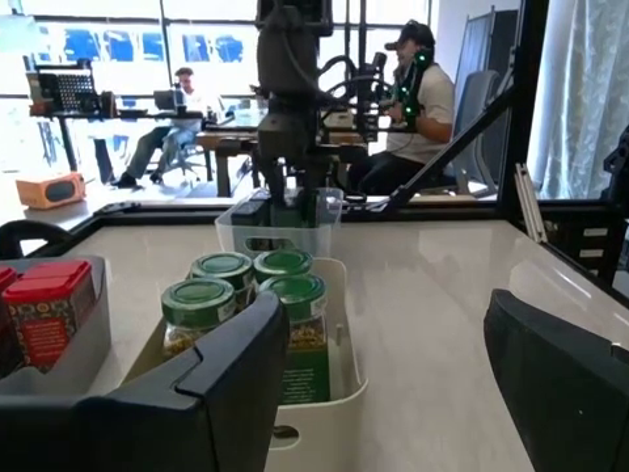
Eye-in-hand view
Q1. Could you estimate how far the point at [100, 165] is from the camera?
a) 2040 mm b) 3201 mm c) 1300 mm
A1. b) 3201 mm

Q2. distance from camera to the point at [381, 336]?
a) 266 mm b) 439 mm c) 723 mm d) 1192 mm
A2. b) 439 mm

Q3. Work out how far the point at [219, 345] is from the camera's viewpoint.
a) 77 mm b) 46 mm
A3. a) 77 mm

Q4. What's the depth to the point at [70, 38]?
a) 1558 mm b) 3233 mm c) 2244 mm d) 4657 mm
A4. b) 3233 mm

